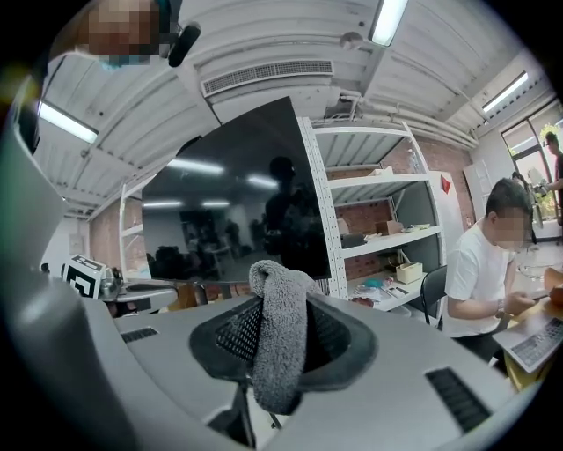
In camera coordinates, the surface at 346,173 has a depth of 1.540 metres.
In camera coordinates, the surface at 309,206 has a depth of 0.434 metres.
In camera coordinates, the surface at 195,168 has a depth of 0.578 metres.
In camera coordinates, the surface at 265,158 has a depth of 0.472 metres.
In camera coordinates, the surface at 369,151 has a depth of 1.161 metres.
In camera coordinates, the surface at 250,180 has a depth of 0.491 metres.
